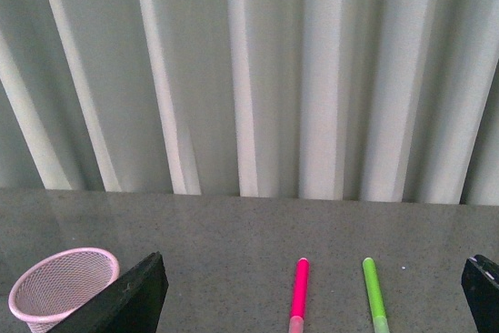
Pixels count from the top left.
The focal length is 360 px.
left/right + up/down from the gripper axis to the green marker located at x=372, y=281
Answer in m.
The gripper should go 0.108 m right and 0.261 m down.
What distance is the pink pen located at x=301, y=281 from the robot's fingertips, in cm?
roughly 36.4 cm
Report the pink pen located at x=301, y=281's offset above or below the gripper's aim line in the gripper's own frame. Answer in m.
The TCP, moving up or down in the tool frame to center on the pink pen located at x=301, y=281, needs to go 0.261 m down.
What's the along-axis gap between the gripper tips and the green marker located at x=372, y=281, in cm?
25.3 cm from the fingertips.
